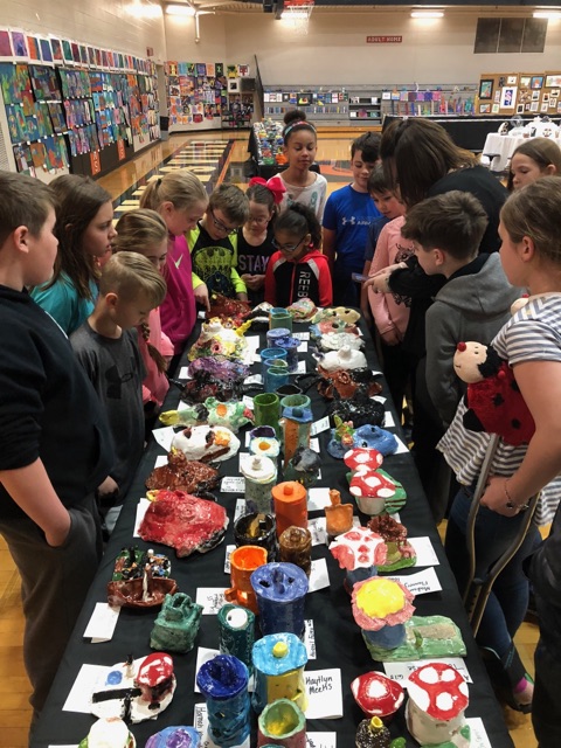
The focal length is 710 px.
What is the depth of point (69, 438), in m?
1.459
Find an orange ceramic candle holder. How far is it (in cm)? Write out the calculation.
Position in the image: (243, 575)
Endpoints: (240, 604), (249, 546)
Size in pixels = sqrt((249 - 240)**2 + (604 - 546)**2) = 59 px
True size ~ 10.7 cm
Depth = focal length * true size / size in pixels = 710 * 10.7 / 59 = 128.8 cm
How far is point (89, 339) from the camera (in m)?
1.732
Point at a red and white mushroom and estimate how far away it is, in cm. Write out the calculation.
Position in the image: (437, 705)
Endpoints: (433, 663), (441, 742)
Size in pixels = sqrt((441 - 433)**2 + (742 - 663)**2) = 79 px
True size ~ 12.1 cm
Depth = focal length * true size / size in pixels = 710 * 12.1 / 79 = 108.7 cm
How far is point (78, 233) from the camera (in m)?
1.853
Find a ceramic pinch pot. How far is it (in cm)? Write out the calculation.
Position in the image: (279, 670)
Endpoints: (275, 700), (283, 631)
Size in pixels = sqrt((283 - 275)**2 + (700 - 631)**2) = 69 px
True size ~ 10.6 cm
Depth = focal length * true size / size in pixels = 710 * 10.6 / 69 = 109.1 cm
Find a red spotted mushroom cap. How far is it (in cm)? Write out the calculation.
Position in the image: (438, 691)
Endpoints: (413, 671), (463, 710)
Size in pixels = sqrt((463 - 413)**2 + (710 - 671)**2) = 63 px
True size ~ 9.6 cm
Depth = focal length * true size / size in pixels = 710 * 9.6 / 63 = 108.2 cm
